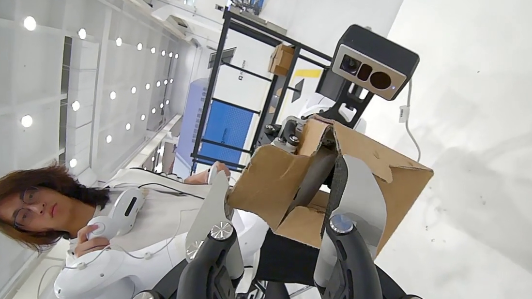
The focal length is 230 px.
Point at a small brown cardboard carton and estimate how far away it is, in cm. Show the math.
Pixel: (282, 56)
Edges: (276, 74), (285, 45)
Span in the image = sqrt((285 - 276)^2 + (74 - 45)^2) = 30 px
True span: about 18.6 cm
Depth = focal length * true span / span in the image = 230 * 18.6 / 30 = 142.6 cm
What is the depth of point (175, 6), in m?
4.726
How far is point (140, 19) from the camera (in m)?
4.598
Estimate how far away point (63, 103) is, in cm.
351.0
